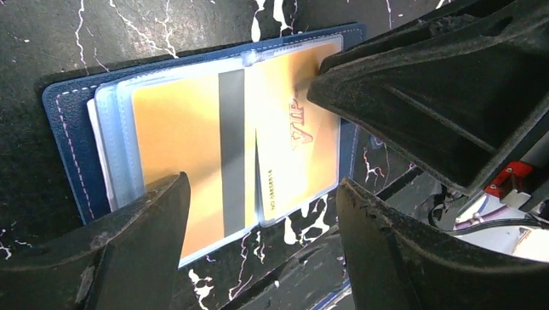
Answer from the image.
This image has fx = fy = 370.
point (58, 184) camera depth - 5.3 inches
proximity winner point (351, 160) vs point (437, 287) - point (437, 287)
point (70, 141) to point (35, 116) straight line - 0.5 inches
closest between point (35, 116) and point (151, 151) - point (35, 116)
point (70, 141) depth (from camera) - 5.1 inches
